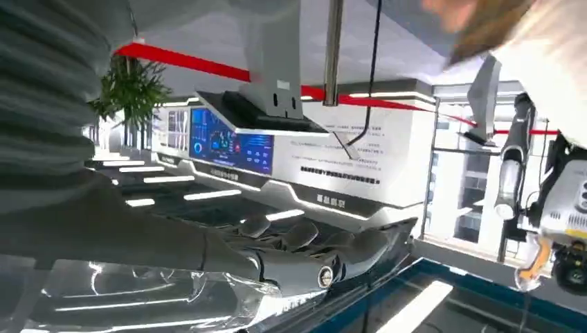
Q1. What distance is pixel x=441, y=152 from the camera at?
A1. 5.67 m.

Q2. How far does the camera sit from pixel x=556, y=255?
A2. 1.43 m.

Q3. pixel x=381, y=179 further than 11 m from cam
A3. Nope.

